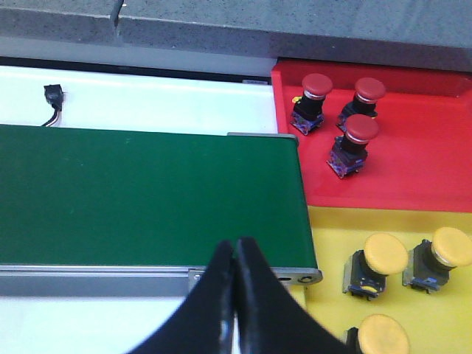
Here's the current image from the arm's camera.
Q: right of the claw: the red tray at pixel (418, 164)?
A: Yes.
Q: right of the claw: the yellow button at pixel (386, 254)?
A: Yes.
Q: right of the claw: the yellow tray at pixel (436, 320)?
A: Yes.
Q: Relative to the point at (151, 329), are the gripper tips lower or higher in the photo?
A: Higher.
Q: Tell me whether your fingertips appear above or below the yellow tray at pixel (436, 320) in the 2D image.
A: Above.
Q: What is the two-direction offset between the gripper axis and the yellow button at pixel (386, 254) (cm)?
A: Right 12.5cm and down 10.7cm.
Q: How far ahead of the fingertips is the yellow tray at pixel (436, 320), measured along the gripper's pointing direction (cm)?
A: Around 18.6cm.
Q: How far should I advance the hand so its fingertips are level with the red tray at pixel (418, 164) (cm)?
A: Around 35.5cm.
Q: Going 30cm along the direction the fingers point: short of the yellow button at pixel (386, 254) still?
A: No.
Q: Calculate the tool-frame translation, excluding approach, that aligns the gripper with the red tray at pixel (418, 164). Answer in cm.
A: Right 23.6cm and down 9.2cm.
